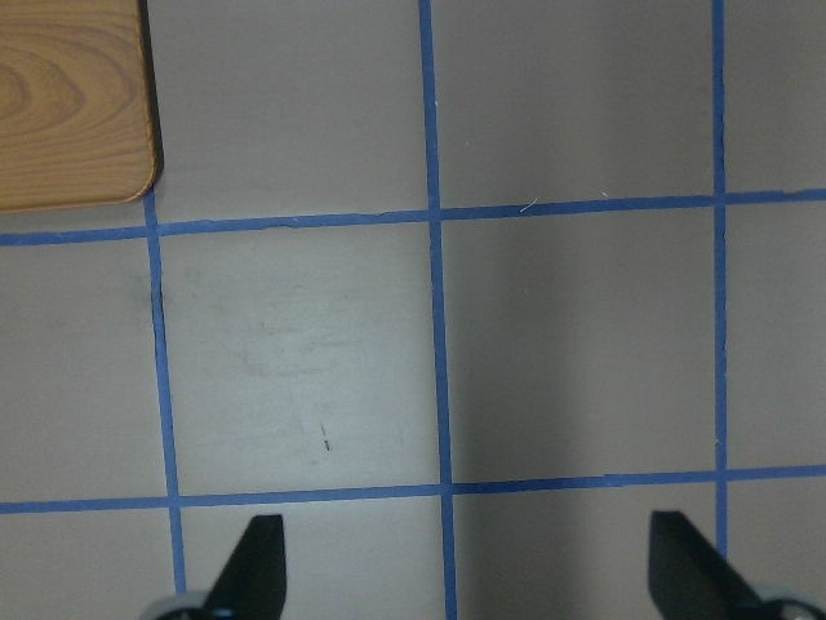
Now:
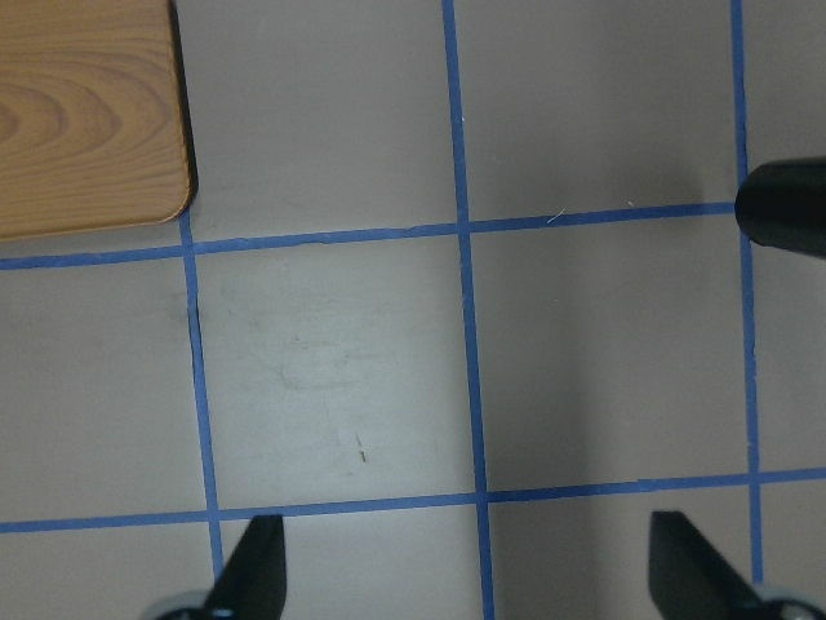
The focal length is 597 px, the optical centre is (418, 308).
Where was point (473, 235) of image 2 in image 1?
[443, 223]
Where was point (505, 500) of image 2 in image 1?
[470, 492]
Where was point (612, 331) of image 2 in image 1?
[582, 324]
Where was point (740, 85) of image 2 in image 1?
[718, 77]
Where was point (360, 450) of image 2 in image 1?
[324, 438]
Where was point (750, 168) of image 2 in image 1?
[727, 161]
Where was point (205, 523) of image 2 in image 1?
[165, 510]
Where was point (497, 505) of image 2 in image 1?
[462, 497]
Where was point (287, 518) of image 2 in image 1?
[250, 506]
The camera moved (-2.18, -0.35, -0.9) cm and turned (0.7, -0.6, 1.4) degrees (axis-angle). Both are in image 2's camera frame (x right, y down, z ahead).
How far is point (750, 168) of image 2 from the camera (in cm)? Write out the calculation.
Same point in image 1: (727, 161)
Lens distortion: small
Without the rotation = (727, 161) rotated by (-0.7, 0.6, -1.4) degrees = (730, 160)
Parallax in x = 730 - 750 = -20 px
Pixels from centre = 730 - 418 = 312 px
Depth = (focal length · move right - pixels from centre · move ahead) / parallax = (597 · (-2.18) - 312 · (-0.9)) / (-20) = (-1301.46 - (-280.8)) / (-20) = -1020.66 / (-20) = 51.0 cm
